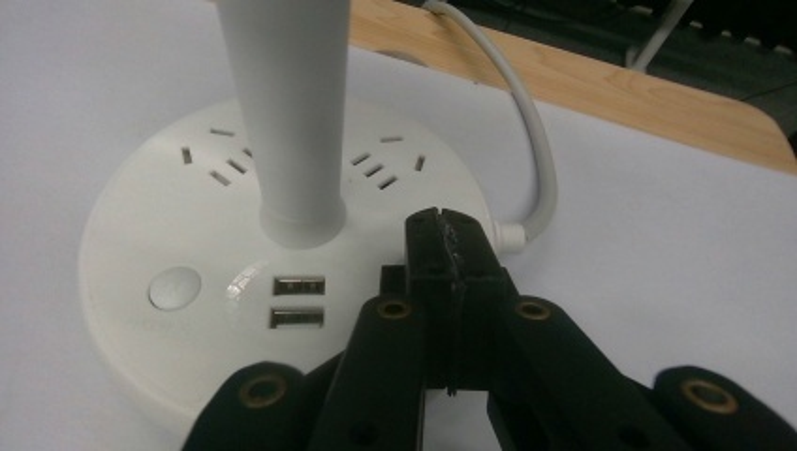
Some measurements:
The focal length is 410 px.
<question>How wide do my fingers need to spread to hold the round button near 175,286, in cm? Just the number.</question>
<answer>1.2</answer>
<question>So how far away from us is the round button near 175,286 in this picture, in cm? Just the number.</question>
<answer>10.2</answer>
